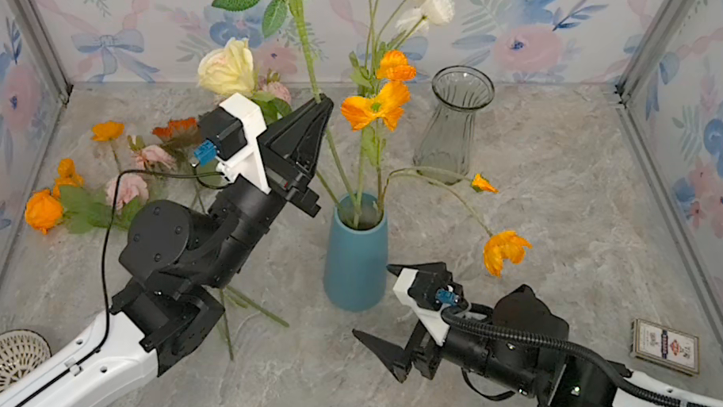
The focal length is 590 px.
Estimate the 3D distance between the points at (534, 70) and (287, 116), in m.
0.860
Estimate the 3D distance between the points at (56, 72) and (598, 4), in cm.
108.1
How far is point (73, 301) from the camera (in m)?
0.939
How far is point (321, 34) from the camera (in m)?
1.175
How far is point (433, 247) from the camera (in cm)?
99.9
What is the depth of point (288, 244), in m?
1.005
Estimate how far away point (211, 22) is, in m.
1.147
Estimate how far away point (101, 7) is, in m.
1.118
